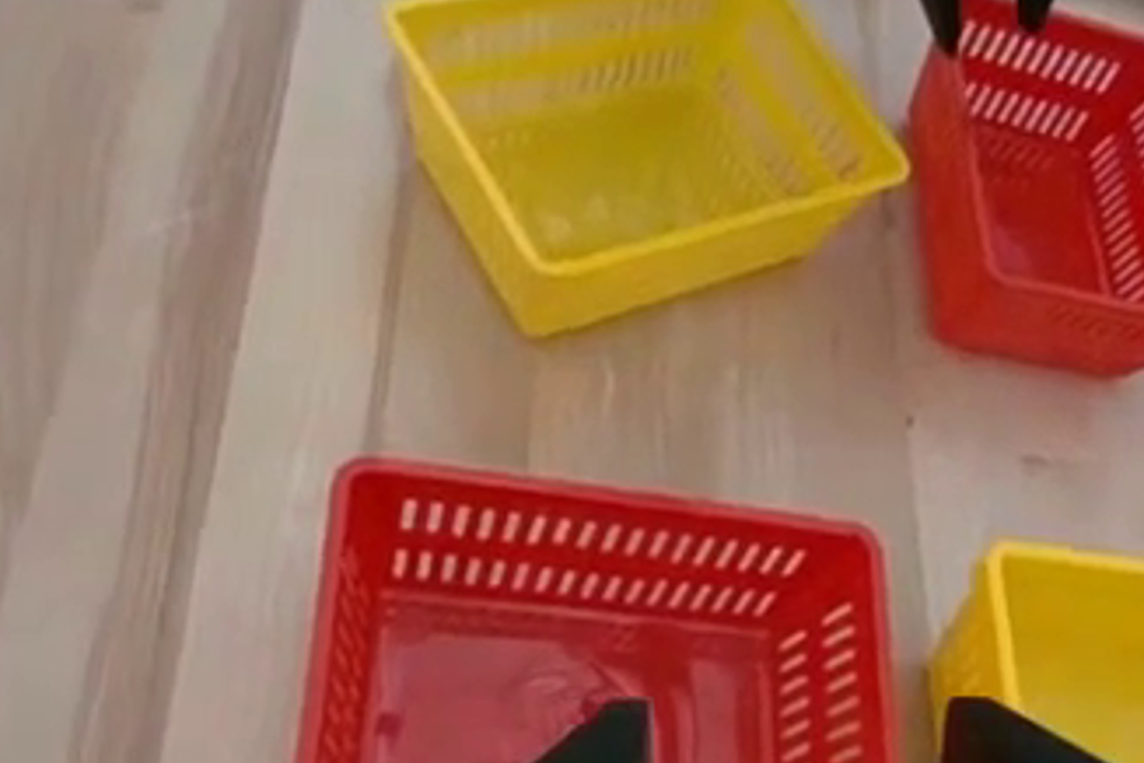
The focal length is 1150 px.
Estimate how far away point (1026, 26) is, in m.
0.411
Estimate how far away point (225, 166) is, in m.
0.380
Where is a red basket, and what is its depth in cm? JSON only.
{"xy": [1068, 194], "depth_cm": 50.3}
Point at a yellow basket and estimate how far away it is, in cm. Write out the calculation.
Pixel: (655, 141)
Opposite edges: (434, 180), (831, 55)
Apparent size = sqrt((831 - 434)**2 + (180 - 55)**2) = 416 px
Actual size ~ 14.8 cm
Depth = focal length * actual size / apparent size = 1150 * 14.8 / 416 = 40.9 cm
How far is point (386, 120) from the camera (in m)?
0.408
